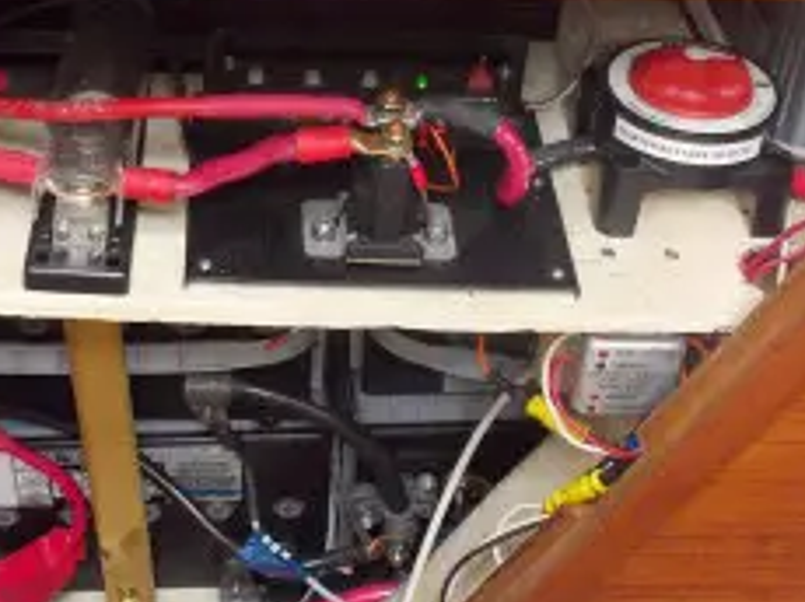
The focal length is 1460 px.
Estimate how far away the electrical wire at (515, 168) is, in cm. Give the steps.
Edge pixels: (502, 117), (515, 205)
True span: about 5.0 cm
Span in the image = sqrt((515 - 502)^2 + (205 - 117)^2) = 89 px
Distance = focal length * true span / span in the image = 1460 * 5.0 / 89 = 82.0 cm
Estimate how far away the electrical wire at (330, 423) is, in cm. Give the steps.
Edge pixels: (232, 379), (409, 505)
True span: about 15.7 cm
Span in the image = sqrt((409 - 232)^2 + (505 - 379)^2) = 217 px
Distance = focal length * true span / span in the image = 1460 * 15.7 / 217 = 105.6 cm
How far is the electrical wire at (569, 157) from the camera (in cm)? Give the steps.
Edge pixels: (534, 167), (597, 144)
True span: about 3.8 cm
Span in the image = sqrt((597 - 534)^2 + (167 - 144)^2) = 67 px
Distance = focal length * true span / span in the image = 1460 * 3.8 / 67 = 82.8 cm
